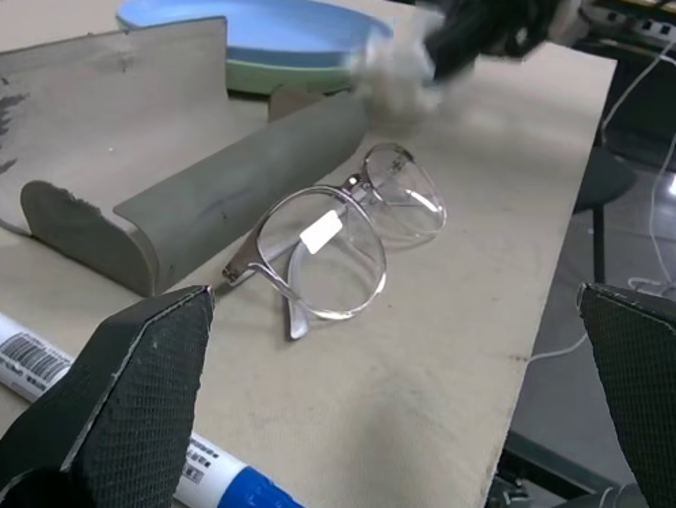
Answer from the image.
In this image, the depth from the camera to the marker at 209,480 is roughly 111 millimeters.
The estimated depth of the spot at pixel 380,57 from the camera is 299 millimeters.
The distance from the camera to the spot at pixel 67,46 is 200 millimeters.
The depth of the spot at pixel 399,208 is 241 millimeters.
